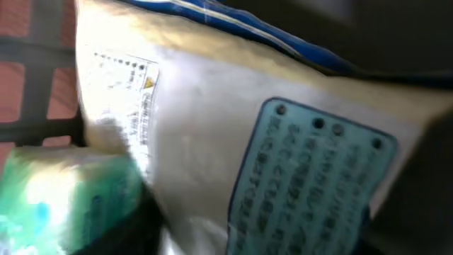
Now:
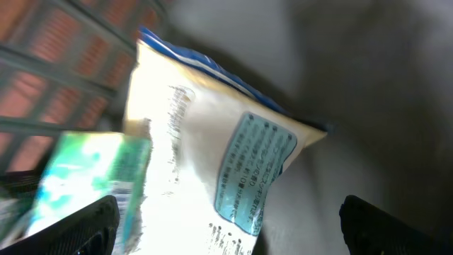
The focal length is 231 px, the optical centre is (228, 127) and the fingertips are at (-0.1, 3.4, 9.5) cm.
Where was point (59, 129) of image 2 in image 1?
[19, 128]
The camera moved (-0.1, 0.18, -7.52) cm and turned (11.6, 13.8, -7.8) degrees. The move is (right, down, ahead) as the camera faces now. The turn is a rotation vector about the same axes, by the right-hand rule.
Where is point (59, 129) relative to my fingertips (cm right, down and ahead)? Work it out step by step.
Same point in image 1: (19, 128)
Lens distortion: small
With the camera's turn undone = (19, 128) rotated by (-11.6, -13.8, 7.8) degrees = (-118, 141)
Disparity in x = -118 - 59 = -177 px
Pixels from centre = -118 - 228 = -346 px
Depth = (focal length · move right - pixels from centre · move ahead) / disparity = (231 · (-0.1) - (-346) · (-7.52)) / (-177) = (-23.1 - 2601.92) / (-177) = -2625.02 / (-177) = 14.8 cm
Right of the camera ≈ -11.0 cm
Down from the camera ≈ 0.1 cm
From the fingertips = (right, down, depth) - fingertips = (-11.0, 0.1, 14.8) - (-0.1, 3.4, 9.5) = (-10.9, -3.3, 5.3) cm
Between the fingers? no
